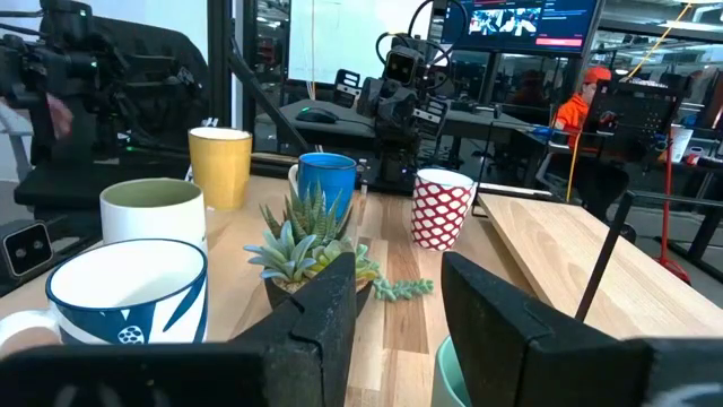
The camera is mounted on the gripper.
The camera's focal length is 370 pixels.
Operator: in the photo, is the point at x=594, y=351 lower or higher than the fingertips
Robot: Lower
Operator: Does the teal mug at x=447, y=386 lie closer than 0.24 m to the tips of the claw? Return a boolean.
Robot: True
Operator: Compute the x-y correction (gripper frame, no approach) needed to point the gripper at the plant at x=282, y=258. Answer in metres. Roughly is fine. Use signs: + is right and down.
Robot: [-0.08, 0.09]
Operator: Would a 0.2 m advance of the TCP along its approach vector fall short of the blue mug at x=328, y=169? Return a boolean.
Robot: True
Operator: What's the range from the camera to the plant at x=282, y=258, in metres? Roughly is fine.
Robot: 0.30
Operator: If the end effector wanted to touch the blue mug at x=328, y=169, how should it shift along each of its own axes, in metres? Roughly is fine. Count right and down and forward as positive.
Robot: [-0.07, 0.08, 0.40]
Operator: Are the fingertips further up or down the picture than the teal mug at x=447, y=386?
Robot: Up
